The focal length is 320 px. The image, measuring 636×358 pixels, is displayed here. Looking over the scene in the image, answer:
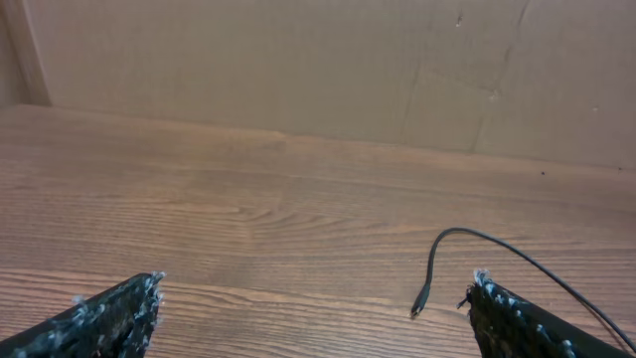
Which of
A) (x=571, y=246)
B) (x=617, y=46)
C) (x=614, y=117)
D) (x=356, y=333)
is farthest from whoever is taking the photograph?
(x=614, y=117)

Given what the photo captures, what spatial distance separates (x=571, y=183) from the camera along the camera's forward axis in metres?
0.55

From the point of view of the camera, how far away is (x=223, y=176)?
457 millimetres

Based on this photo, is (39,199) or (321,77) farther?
(321,77)

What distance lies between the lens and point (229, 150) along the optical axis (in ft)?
1.74

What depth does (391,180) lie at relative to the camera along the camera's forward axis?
1.637 ft

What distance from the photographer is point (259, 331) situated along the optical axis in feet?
0.86

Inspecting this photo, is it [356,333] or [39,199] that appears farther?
[39,199]

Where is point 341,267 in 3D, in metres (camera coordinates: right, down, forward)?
(0.023, 0.090, 0.332)

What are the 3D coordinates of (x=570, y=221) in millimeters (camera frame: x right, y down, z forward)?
(355, 58, 450)

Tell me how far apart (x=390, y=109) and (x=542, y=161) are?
12.64 inches

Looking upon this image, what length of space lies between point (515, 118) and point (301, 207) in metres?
0.46

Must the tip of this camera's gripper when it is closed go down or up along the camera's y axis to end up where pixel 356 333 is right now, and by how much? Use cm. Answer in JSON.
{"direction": "down", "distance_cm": 9.5}

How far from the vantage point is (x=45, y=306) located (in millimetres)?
259

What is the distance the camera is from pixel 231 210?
1.290 ft

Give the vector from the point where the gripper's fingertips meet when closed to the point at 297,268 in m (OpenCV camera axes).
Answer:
(-0.021, 0.055, 0.229)

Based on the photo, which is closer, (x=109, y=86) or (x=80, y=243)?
(x=80, y=243)

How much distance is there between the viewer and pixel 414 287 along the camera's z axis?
0.32 metres

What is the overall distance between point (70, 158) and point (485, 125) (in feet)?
2.27

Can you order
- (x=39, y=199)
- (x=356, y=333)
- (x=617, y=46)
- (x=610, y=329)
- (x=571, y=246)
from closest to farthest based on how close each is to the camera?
(x=356, y=333), (x=610, y=329), (x=39, y=199), (x=571, y=246), (x=617, y=46)

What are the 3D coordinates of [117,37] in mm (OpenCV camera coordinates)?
(-344, -243, 546)

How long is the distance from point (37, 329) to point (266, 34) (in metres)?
0.55

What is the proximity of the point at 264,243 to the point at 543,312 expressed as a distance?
0.30 meters

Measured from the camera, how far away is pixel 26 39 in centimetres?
55.2

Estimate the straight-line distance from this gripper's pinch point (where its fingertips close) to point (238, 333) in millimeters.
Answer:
196

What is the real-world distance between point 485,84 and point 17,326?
68.0 centimetres

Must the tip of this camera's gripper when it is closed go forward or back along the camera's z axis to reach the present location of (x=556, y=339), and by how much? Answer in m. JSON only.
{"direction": "back", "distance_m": 0.031}
